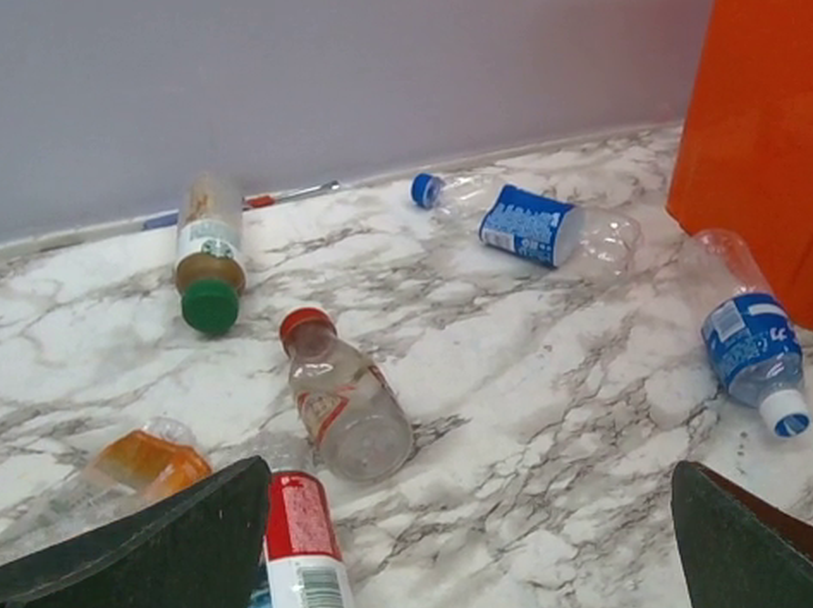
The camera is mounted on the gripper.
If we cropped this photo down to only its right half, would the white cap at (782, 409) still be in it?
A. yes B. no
A
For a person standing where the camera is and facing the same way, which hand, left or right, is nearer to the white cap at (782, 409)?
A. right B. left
A
